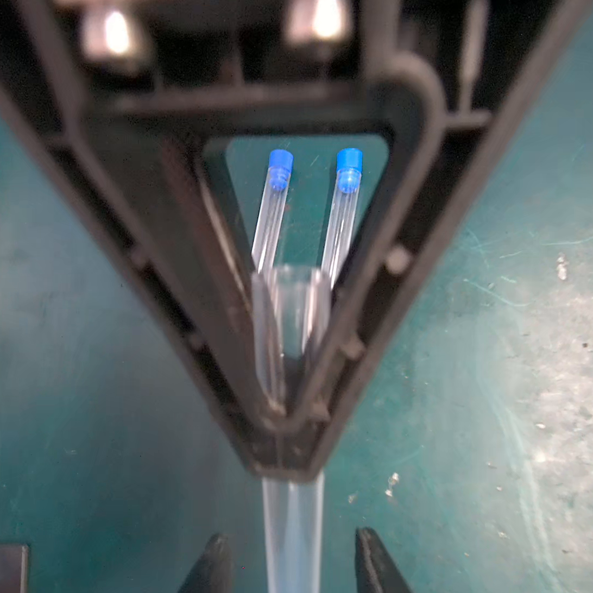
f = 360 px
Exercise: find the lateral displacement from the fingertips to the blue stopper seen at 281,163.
Left: 0.6 centimetres.
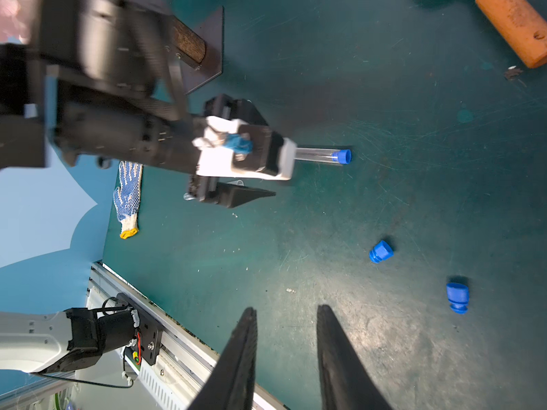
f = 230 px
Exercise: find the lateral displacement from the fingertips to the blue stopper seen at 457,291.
Right: 14.9 centimetres.
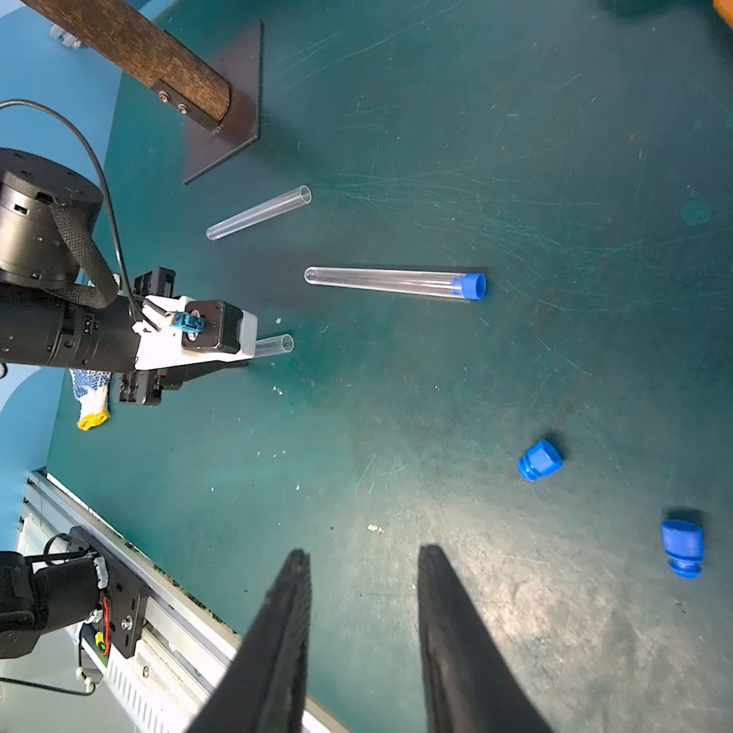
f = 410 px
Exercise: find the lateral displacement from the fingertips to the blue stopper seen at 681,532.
Right: 14.9 centimetres.
